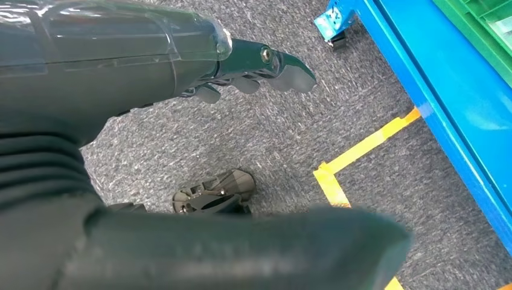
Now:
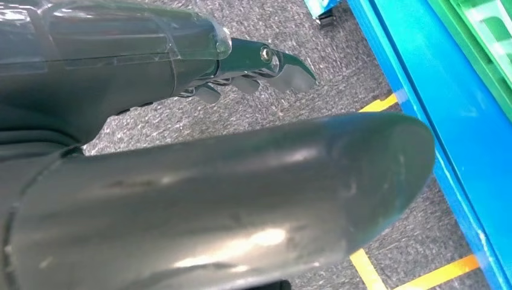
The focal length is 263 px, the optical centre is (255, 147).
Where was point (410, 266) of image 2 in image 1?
out of view
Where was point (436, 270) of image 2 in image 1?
out of view
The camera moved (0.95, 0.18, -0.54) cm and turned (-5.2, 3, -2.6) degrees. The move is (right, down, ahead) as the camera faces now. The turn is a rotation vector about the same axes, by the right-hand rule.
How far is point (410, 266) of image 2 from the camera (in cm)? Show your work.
In image 1: out of view, so can't triangulate
Depth: about 59.7 cm
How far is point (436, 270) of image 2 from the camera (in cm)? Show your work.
In image 1: out of view, so can't triangulate
Depth: about 59.3 cm
